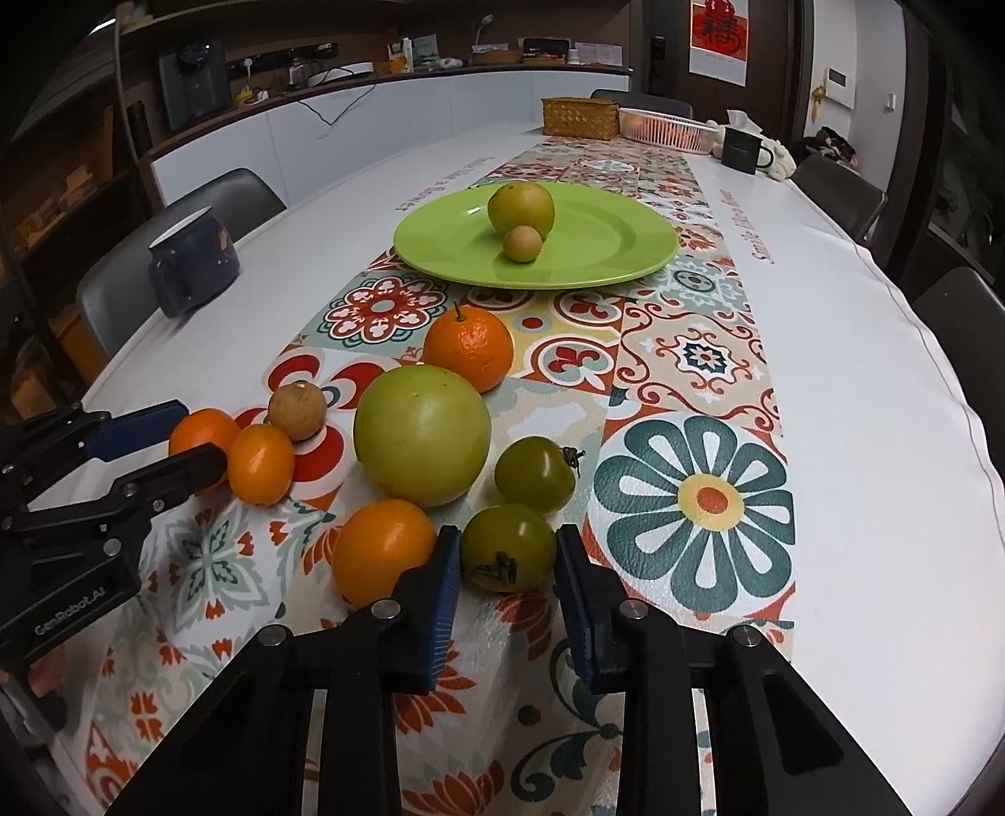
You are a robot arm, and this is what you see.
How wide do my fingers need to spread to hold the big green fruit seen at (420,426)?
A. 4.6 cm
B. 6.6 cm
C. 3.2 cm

A.

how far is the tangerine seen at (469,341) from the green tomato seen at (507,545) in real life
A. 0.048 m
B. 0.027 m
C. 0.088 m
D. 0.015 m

C.

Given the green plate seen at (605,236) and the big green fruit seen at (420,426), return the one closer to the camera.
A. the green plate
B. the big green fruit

B.

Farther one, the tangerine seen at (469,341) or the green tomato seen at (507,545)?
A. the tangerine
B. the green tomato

A.

